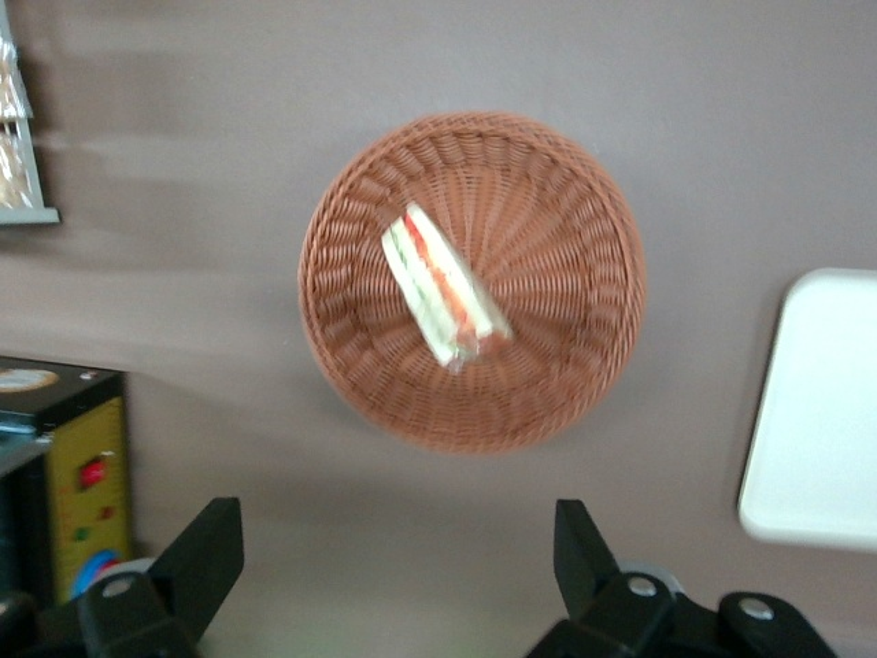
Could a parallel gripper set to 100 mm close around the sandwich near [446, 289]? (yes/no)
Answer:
Yes.
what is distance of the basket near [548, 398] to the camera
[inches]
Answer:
About 19.2 in.
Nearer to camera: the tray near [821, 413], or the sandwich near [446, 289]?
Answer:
The sandwich.
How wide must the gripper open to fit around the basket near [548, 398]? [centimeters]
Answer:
About 29.0 cm.
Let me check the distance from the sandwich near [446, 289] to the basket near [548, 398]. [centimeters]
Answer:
About 15.8 cm.
